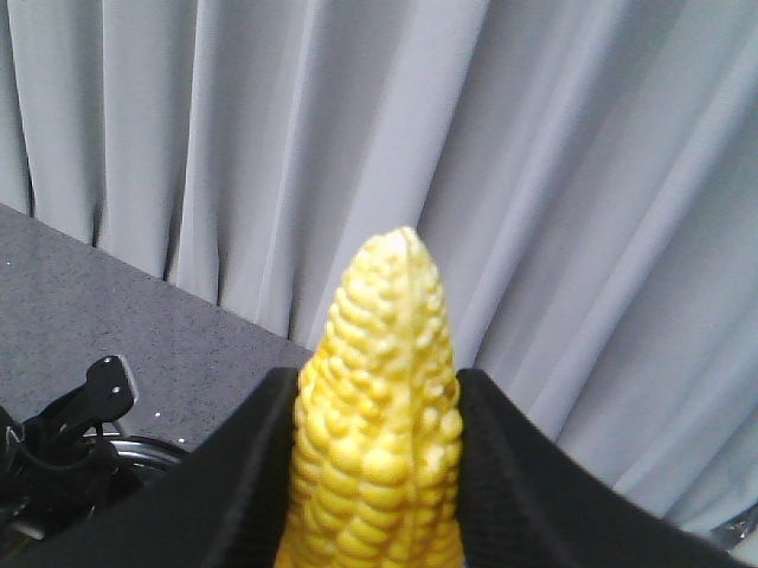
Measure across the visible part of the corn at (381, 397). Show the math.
Actual span ≈ 2.9 cm
Edge pixels: (298, 397), (457, 398)
Apparent span = √((457 − 298)² + (398 − 397)²) = 159 px
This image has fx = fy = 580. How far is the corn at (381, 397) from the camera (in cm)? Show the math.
Depth = focal length × actual span ÷ apparent span = 580 × 2.9 ÷ 159 = 10.6 cm
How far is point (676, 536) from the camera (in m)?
0.066
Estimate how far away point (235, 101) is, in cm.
68.4
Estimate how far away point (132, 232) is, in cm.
83.0
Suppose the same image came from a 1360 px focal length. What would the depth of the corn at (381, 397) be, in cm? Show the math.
Depth = focal length × actual span ÷ apparent span = 1360 × 2.9 ÷ 159 = 24.8 cm
